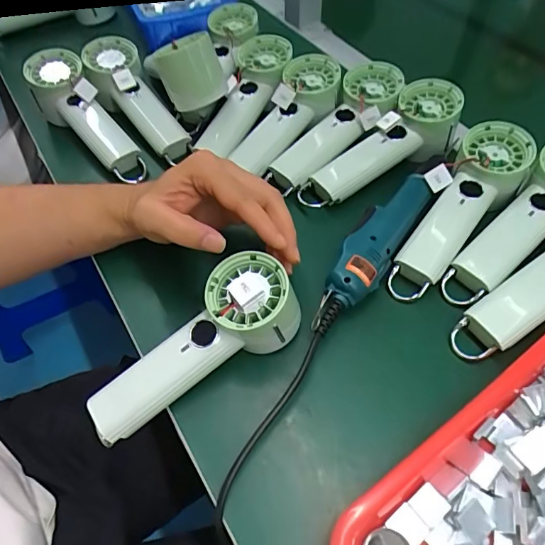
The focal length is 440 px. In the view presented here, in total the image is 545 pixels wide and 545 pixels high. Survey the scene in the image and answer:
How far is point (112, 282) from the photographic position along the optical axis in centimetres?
40.6

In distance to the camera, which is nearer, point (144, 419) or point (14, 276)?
point (144, 419)

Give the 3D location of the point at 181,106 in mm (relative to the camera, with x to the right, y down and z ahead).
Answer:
(-99, -180, 480)

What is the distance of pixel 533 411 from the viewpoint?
1.065 feet

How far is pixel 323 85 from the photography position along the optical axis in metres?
0.481

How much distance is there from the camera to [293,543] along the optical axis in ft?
0.946

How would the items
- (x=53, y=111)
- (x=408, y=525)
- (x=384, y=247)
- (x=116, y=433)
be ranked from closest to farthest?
(x=408, y=525), (x=116, y=433), (x=384, y=247), (x=53, y=111)

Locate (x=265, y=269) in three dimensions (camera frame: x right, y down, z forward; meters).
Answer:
(-0.005, -0.002, 0.332)

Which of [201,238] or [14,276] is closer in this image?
[201,238]

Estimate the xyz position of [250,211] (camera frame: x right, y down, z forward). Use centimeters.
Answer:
(-1.6, -4.6, 33.2)

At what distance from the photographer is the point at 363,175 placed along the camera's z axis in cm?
44.3

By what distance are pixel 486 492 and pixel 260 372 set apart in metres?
0.176

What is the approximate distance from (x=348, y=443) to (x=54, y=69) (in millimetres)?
562

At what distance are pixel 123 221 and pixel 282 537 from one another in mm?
271

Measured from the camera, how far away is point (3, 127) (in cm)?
74.1

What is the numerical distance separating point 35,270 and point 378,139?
356 millimetres

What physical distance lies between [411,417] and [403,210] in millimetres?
183

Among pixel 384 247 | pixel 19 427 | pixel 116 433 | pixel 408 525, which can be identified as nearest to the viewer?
pixel 408 525

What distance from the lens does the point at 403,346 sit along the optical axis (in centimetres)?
36.7

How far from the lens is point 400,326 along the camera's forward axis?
378 mm

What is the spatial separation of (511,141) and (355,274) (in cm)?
20.3

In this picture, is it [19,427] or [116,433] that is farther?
[19,427]

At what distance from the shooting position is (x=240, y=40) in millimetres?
526
